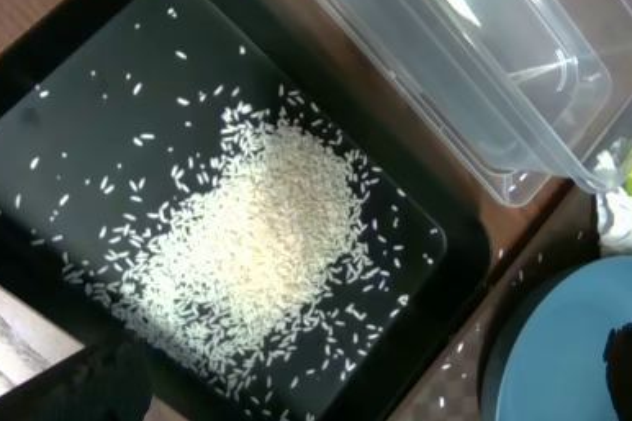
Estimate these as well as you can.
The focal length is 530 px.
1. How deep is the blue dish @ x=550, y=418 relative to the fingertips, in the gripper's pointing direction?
Something like 19.9 centimetres.
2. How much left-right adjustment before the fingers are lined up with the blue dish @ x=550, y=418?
13.1 centimetres to the right, more or less.
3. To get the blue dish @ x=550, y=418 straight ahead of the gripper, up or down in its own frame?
Shift down.
